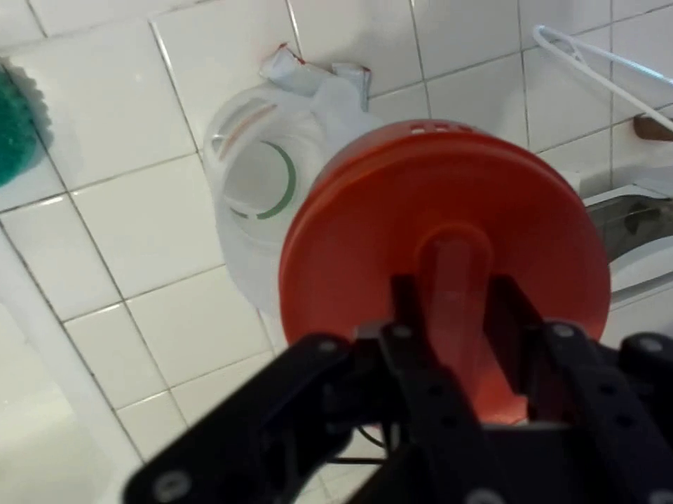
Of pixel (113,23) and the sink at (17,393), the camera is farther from the sink at (17,393).
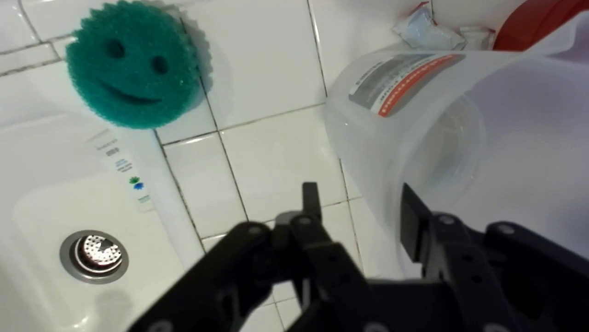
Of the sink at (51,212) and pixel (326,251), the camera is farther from the sink at (51,212).
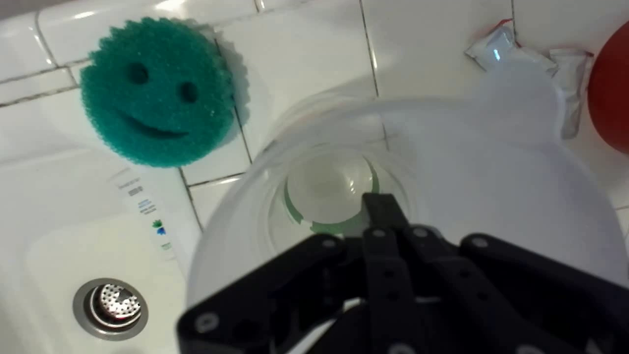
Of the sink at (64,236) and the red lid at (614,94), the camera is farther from the sink.
